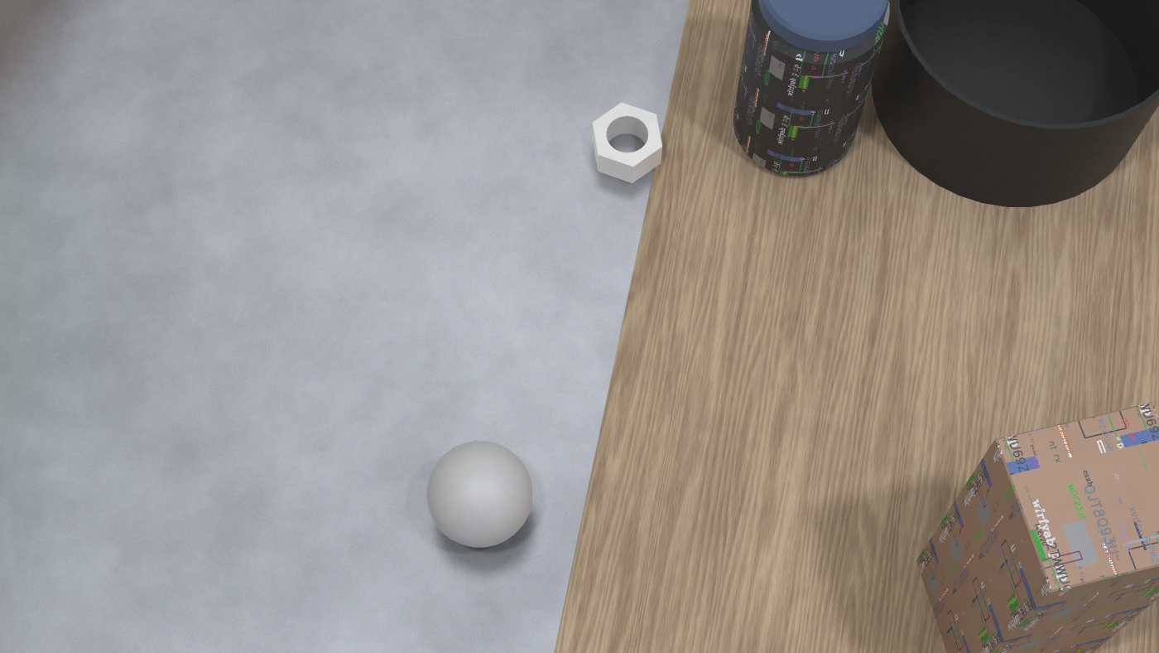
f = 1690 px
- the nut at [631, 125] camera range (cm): 101.3
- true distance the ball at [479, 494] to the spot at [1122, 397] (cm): 37.0
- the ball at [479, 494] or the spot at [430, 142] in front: ball at [479, 494]
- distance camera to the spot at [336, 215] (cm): 100.1
